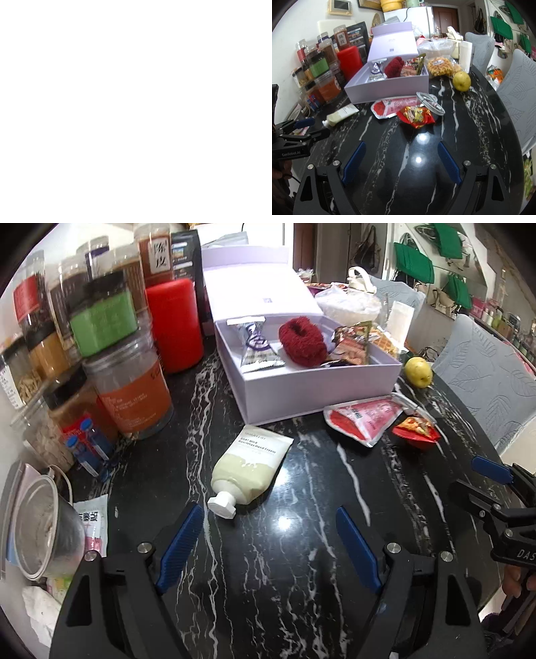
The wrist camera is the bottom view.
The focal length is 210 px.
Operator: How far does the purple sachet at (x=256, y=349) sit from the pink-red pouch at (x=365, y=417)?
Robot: approx 184 mm
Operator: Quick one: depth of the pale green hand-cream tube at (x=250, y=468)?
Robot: The pale green hand-cream tube at (x=250, y=468) sits about 168 mm away.
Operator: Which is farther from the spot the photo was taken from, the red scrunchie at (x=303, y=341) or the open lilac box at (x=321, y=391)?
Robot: The red scrunchie, it's more distant.
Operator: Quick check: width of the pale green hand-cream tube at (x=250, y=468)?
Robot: It measures about 48 mm.
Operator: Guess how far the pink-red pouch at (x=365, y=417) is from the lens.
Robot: About 217 mm.
